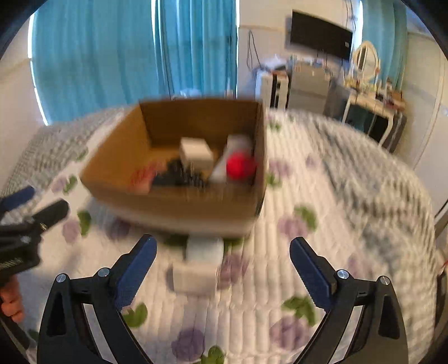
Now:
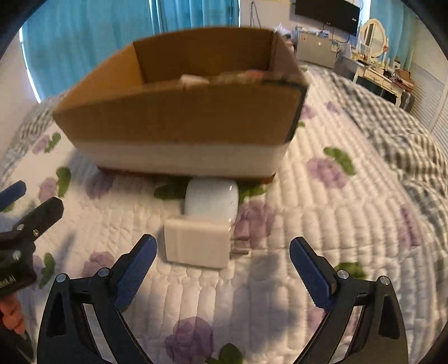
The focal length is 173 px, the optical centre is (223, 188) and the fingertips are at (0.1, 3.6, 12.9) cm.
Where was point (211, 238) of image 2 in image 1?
[205, 275]
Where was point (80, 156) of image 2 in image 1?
[97, 204]
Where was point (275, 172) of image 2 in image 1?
[250, 230]
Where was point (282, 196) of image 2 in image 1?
[255, 248]
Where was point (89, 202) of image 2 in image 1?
[110, 244]
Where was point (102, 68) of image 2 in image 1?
[115, 134]
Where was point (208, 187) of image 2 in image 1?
[202, 242]
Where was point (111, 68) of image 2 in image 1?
[122, 132]
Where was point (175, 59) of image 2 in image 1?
[177, 123]
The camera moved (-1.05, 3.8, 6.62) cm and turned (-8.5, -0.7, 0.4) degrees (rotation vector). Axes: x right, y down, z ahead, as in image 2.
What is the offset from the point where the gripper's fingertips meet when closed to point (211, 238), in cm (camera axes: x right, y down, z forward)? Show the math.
Match in image 1: (205, 275)
Lens distortion: too large to triangulate
Estimated depth ≈ 12.6 cm
Right of the camera ≈ -0.9 cm
Down from the camera ≈ 3.8 cm
From the fingertips = (right, down, depth) - fingertips = (-0.9, 3.8, 12.6) - (0.1, 3.6, 12.9) = (-1.0, 0.2, -0.3) cm
Between the fingers? yes
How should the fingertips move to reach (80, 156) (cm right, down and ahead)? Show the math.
Match in image 1: (97, 204)
Lens distortion: too large to triangulate
Estimated depth ≈ 19.0 cm
Right of the camera ≈ -21.4 cm
Down from the camera ≈ -4.7 cm
From the fingertips = (right, down, depth) - fingertips = (-21.4, -4.7, 19.0) - (0.1, 3.6, 12.9) = (-21.5, -8.3, 6.1) cm
Between the fingers? no
